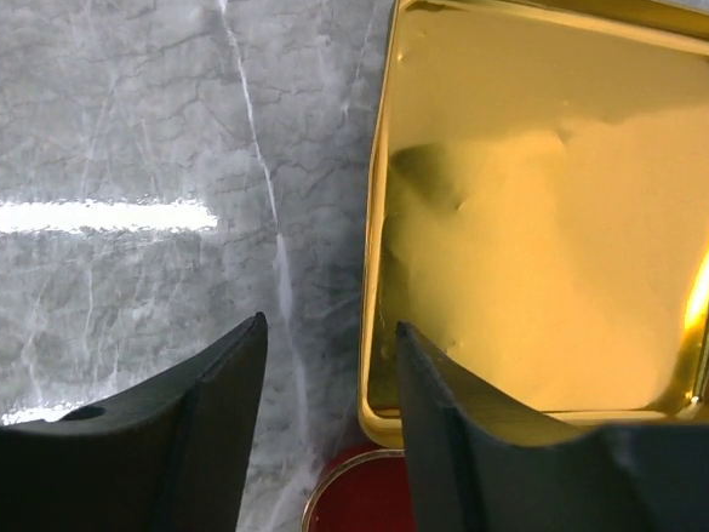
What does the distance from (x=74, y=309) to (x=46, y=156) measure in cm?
5.2

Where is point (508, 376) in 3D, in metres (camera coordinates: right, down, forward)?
(0.065, 0.047, 0.200)

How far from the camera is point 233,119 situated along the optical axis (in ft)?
0.542

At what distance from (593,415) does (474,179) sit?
0.118m

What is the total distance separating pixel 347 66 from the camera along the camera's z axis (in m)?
0.171

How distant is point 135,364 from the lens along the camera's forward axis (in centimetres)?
16.8

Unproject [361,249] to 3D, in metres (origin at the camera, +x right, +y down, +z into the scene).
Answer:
(0.003, -0.006, 0.180)

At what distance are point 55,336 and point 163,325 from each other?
0.118ft

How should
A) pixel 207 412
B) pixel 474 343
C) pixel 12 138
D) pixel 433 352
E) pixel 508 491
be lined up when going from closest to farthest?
1. pixel 508 491
2. pixel 207 412
3. pixel 433 352
4. pixel 12 138
5. pixel 474 343

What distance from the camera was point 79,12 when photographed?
151 mm

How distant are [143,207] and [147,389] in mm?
93

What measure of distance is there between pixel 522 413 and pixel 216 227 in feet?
0.410

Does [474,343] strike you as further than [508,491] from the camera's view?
Yes

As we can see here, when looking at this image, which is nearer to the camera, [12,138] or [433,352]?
[433,352]

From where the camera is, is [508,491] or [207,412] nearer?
[508,491]

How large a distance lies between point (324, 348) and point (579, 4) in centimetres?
16.2

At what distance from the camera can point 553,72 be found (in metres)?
0.187

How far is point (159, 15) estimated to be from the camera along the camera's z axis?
0.513ft

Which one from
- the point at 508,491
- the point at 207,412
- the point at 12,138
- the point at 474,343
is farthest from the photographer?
the point at 474,343

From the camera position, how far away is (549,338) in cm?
20.2

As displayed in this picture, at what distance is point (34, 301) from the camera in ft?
0.520

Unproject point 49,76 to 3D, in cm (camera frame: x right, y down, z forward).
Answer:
(-9.9, -6.1, 15.2)

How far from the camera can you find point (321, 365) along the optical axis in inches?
7.20
